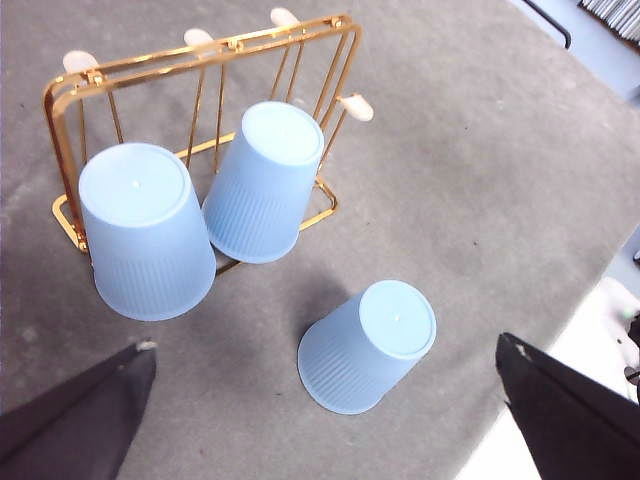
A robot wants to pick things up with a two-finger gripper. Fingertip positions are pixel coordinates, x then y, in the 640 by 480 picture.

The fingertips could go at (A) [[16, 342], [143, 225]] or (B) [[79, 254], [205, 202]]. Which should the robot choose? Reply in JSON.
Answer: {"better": "B", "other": "finger_hits_object"}

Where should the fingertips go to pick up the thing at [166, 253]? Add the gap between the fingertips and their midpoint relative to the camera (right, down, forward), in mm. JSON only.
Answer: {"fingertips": [[60, 224], [218, 224]], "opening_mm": 85, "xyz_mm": [-108, -9, 269]}

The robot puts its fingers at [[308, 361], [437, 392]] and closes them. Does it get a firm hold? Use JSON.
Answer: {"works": false, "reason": "slips"}

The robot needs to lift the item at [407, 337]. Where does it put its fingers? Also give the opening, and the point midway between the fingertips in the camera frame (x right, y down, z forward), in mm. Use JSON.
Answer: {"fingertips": [[337, 290], [416, 386]], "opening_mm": 81, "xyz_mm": [32, 65, 303]}

